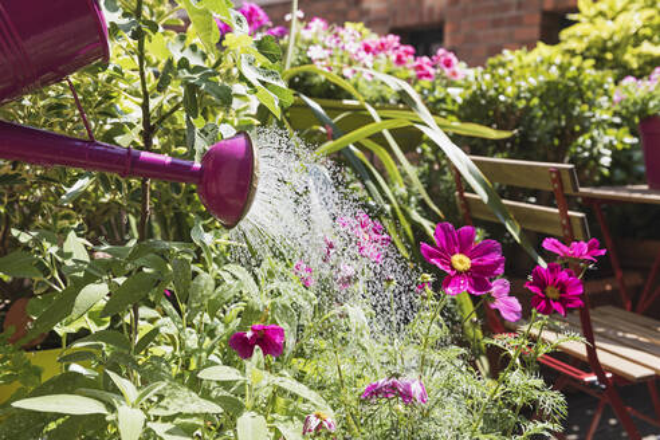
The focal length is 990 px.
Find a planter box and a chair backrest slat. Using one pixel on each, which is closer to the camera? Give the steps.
Planter box: at (352, 121), depth ≈ 299.4 cm
Chair backrest slat: at (531, 216), depth ≈ 250.2 cm
Comparison: 250.2 < 299.4
Answer: chair backrest slat
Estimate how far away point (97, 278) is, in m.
1.780
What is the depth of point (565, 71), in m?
3.449
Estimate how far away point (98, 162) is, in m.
1.554
